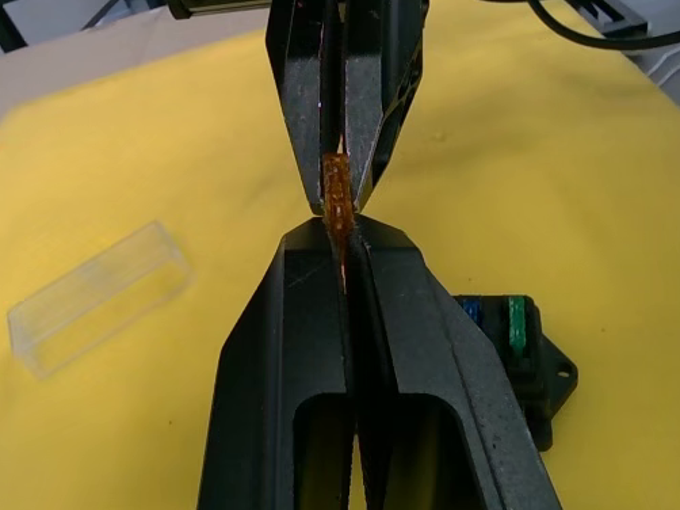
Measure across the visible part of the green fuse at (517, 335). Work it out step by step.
Physical size ≈ 1.9 cm
Edge pixels: (517, 296), (517, 357)
Size in pixels = 357 - 296 = 61 px
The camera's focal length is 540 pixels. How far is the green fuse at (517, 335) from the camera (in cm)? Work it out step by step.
Distance from the camera = focal length × physical size / size in pixels = 540 × 1.9 / 61 = 16.8 cm
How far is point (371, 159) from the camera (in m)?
0.10
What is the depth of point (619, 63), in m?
0.29
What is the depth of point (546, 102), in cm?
27.9
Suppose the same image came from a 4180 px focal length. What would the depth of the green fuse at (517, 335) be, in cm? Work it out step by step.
Distance from the camera = focal length × physical size / size in pixels = 4180 × 1.9 / 61 = 130.2 cm
